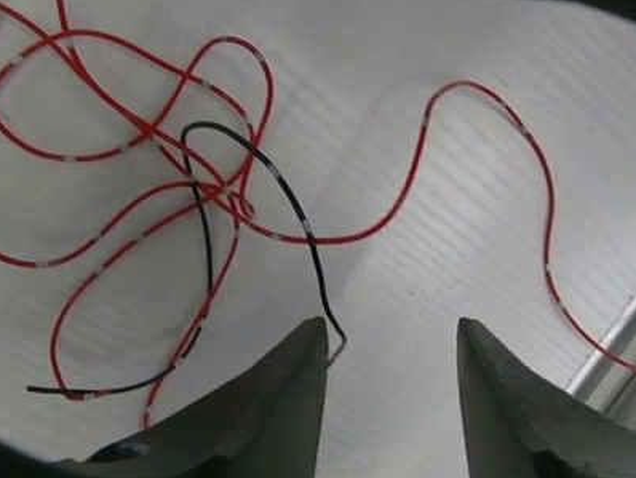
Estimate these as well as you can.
Q1. depth of the spot at pixel (x=622, y=392)
I need it in centimetres. Roughly is fine. Say it as you would aloud.
A1. Twenty-two centimetres.

Q2. How much distance separates the camera from the spot at pixel (x=430, y=426)? I need it in centimetres. Roughly is fine. Say it as you would aloud.
A2. Twenty-one centimetres.

Q3. what depth is the spot at pixel (x=107, y=341) at
I need it in centimetres. Roughly is fine. Say it as you would aloud.
A3. Nineteen centimetres.

